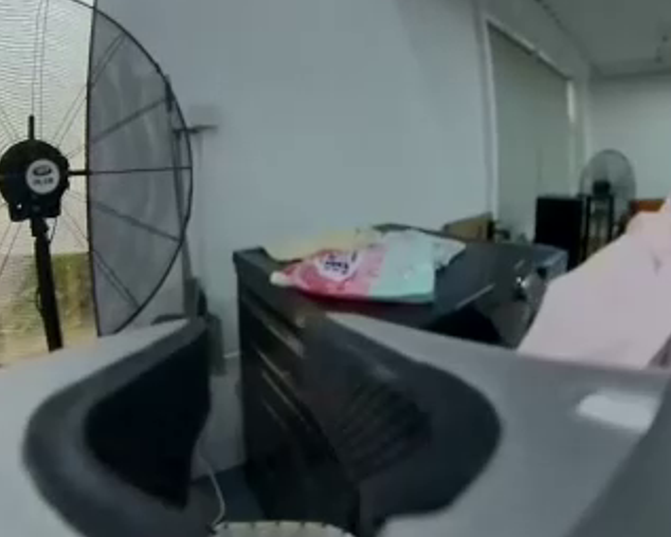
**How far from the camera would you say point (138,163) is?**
Estimated at 0.79 m.

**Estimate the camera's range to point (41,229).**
Somewhere near 0.51 m.

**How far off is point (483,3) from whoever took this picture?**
1.82 m from the camera.

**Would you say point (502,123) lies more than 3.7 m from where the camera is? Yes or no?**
no

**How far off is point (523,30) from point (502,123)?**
~1.15 m

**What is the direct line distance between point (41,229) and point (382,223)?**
About 1.34 m, straight-line.

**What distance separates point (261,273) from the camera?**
Looks like 0.69 m.

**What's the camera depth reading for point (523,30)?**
Point (523,30) sits about 2.37 m away.

